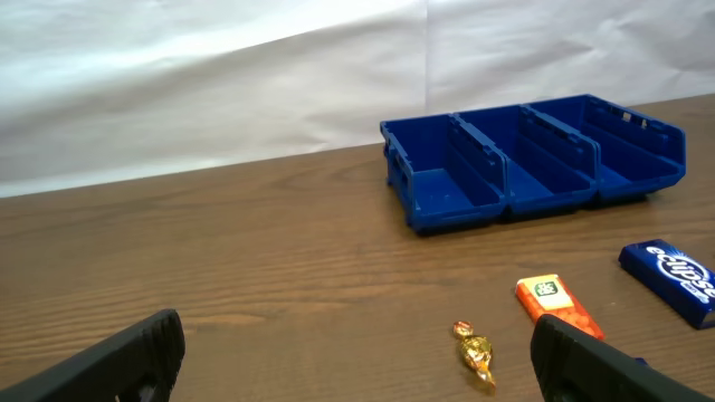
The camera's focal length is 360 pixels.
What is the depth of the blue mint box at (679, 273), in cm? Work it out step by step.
Physical size ≈ 4.0 cm
Edge pixels: (661, 296), (692, 258)
Size in pixels = √((692 − 661)² + (296 − 258)²) = 49 px
Depth = focal length × physical size ÷ size in pixels = 360 × 4.0 ÷ 49 = 29.4 cm
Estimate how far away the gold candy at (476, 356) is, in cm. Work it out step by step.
Physical size ≈ 2.1 cm
Edge pixels: (465, 363), (490, 349)
Size in pixels = √((490 − 465)² + (363 − 349)²) = 29 px
Depth = focal length × physical size ÷ size in pixels = 360 × 2.1 ÷ 29 = 26.1 cm
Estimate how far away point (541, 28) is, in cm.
55.7
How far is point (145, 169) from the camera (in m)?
0.597
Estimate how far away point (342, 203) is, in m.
0.474
